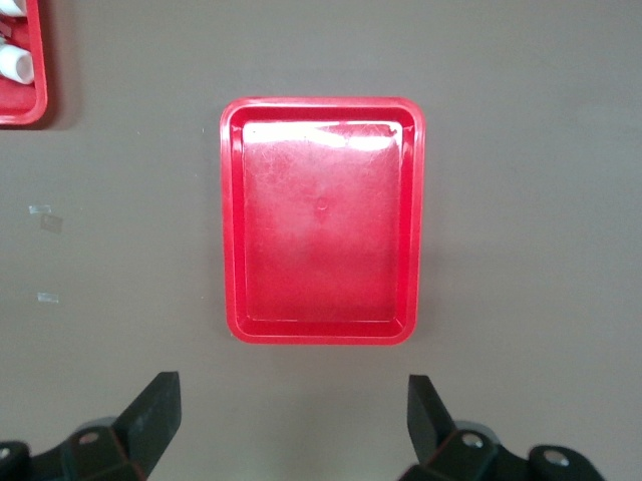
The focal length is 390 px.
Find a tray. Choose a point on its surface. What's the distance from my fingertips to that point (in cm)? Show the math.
Where the fingertips would meet: at (298, 383), depth: about 16.4 cm
Tray: at (322, 174), depth: about 53.2 cm
Ahead = object depth - fingertip depth = 53.2 - 16.4 = 36.8 cm
Right of the fingertips: about 0.9 cm
Down from the fingertips: about -15.2 cm
Straight-line distance = sqrt(ahead^2 + right^2 + down^2) = sqrt(36.8^2 + 0.9^2 + (-15.2)^2) = 39.8 cm
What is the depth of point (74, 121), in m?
0.53
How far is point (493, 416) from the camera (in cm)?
58.6
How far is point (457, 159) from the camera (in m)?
0.53
